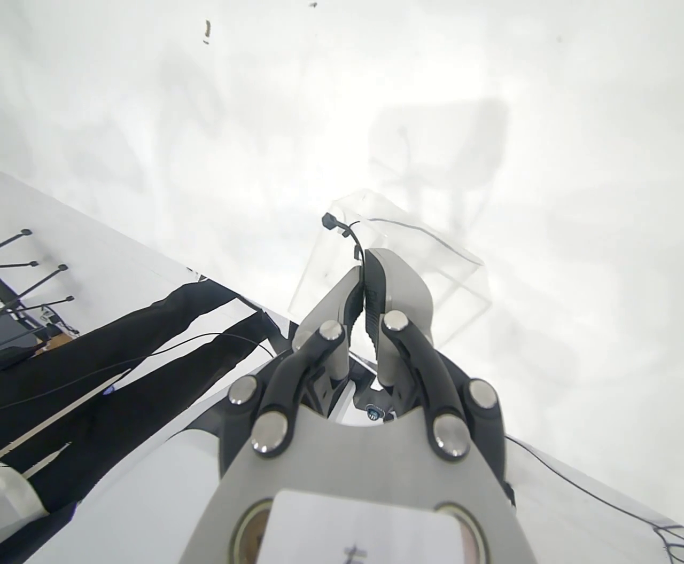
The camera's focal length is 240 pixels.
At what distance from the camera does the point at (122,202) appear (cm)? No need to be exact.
Looks like 26 centimeters.
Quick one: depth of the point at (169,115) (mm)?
Close to 189 millimeters.
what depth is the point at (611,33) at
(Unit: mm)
It's about 90 millimeters away.
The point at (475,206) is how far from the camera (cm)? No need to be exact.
The camera is 13 centimeters from the point at (475,206).
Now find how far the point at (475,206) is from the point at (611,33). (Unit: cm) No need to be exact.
Roughly 8 centimeters in a straight line.
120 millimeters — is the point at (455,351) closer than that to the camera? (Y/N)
N
